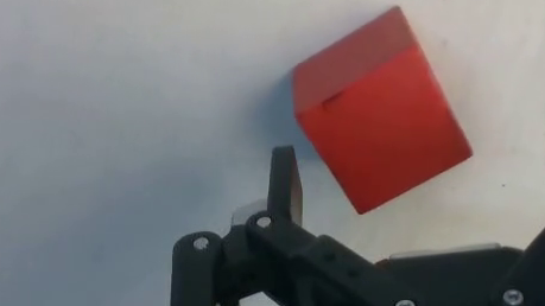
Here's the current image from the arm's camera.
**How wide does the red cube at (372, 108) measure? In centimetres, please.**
roughly 4.9cm

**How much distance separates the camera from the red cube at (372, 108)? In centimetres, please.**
About 25.8cm from the camera.

